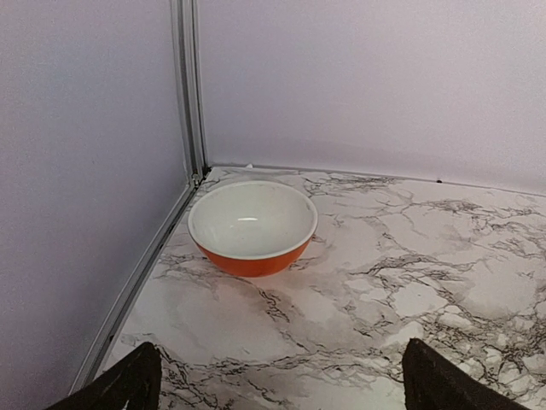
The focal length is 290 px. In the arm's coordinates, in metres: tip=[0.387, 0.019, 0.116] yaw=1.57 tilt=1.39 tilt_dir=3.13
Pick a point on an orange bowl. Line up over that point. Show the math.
Orange bowl: pixel (252, 226)
Spot straight below the gripper: below the image
Gap right in the image: about -0.025 m
Gap up in the image: about 0.189 m
Image right, in the arm's axes = (cos(yaw), sin(yaw)) = (cos(1.57), sin(1.57)) = (0.001, 1.000)
Image up, in the arm's axes = (-sin(yaw), cos(yaw)) = (-1.000, 0.001)
Move = gap right * image right + gap up * image up = -0.025 * (0.001, 1.000) + 0.189 * (-1.000, 0.001) = (-0.189, -0.025) m
Target = tip + move = (0.387, 0.019) + (-0.189, -0.025) = (0.198, -0.006) m
Distance to move = sqrt((-0.189)^2 + (-0.025)^2) = 0.191 m
Lined up before moving (within 0.02 m)? 0.191 >= 0.02, so no
